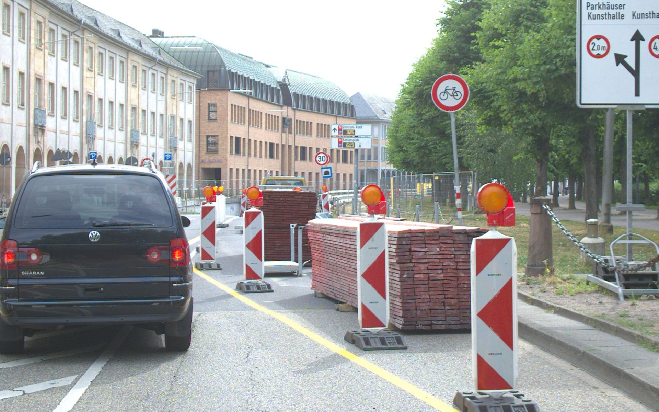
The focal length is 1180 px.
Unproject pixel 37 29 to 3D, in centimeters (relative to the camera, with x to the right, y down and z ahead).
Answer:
(-1777, -1054, 7226)

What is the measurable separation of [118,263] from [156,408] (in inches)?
73.4

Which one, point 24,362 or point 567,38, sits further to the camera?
point 567,38

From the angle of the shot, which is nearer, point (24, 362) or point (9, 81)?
point (24, 362)

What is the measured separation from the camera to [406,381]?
919 centimetres

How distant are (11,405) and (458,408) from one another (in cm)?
313

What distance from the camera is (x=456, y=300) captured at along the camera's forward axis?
11990mm

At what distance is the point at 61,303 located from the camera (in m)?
9.65

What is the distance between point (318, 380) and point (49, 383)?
2.10 metres

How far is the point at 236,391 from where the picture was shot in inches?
348

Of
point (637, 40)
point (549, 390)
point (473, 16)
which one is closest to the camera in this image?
point (549, 390)

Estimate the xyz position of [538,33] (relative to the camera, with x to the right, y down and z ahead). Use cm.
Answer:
(610, -483, 3404)

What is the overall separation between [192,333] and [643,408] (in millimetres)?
3958

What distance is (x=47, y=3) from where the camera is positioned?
73.6 metres

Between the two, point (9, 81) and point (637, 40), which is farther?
point (9, 81)

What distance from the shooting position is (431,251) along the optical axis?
11.9 metres

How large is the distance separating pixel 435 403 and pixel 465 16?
160 feet

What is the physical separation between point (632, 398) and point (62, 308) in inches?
179

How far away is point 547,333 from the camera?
1129 centimetres

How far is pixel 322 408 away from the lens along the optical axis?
8193 millimetres

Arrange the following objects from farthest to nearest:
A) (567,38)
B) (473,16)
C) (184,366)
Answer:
1. (473,16)
2. (567,38)
3. (184,366)

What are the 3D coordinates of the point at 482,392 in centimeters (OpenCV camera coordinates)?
(103, 126, 781)

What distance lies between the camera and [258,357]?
418 inches
